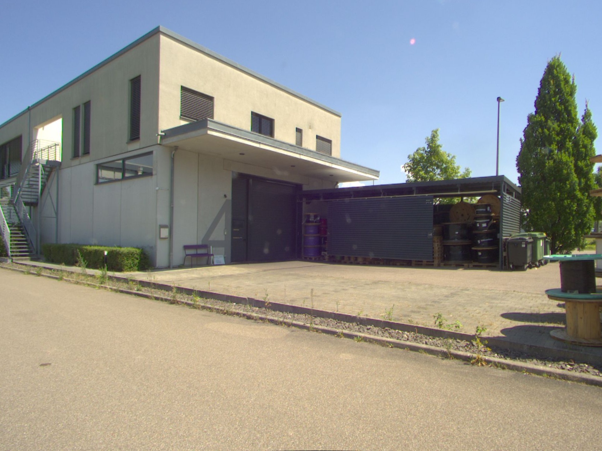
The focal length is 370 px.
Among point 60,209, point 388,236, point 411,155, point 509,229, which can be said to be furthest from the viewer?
point 411,155

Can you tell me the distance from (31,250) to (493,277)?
26647 millimetres

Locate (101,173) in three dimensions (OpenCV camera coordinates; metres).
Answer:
(-9.81, -2.45, 18.66)

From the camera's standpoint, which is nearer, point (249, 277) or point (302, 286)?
point (302, 286)

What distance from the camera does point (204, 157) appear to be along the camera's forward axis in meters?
16.3

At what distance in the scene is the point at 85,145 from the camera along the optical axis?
1972 cm

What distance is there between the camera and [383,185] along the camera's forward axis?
17.3 metres

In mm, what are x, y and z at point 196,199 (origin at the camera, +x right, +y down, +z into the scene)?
(-4438, -1058, 16052)

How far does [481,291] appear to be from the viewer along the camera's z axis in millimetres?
9080

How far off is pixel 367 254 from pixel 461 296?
930 cm

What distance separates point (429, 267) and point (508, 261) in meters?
3.26

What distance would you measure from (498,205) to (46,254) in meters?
21.7

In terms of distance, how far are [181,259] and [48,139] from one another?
16.7 meters

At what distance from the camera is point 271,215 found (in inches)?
789

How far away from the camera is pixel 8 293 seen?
1015 centimetres

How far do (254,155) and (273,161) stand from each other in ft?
4.36

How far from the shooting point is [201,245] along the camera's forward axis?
16.2m

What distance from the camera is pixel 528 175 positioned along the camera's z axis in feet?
59.0

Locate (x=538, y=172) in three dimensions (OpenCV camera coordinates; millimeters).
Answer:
(11278, -2438, 17133)

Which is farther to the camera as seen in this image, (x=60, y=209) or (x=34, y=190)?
(x=34, y=190)

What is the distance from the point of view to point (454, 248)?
15572 mm

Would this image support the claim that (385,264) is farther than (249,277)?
Yes

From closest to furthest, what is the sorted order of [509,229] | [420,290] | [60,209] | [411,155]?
[420,290] < [509,229] < [60,209] < [411,155]
